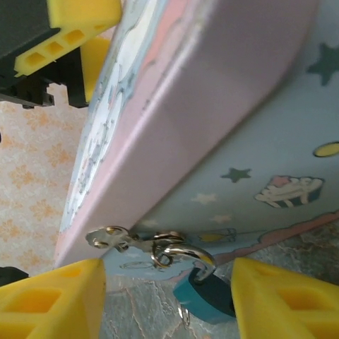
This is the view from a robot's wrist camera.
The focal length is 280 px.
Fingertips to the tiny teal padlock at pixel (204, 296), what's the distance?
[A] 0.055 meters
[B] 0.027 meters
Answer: [B] 0.027 meters
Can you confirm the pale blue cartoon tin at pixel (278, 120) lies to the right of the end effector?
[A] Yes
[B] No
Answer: [A] Yes
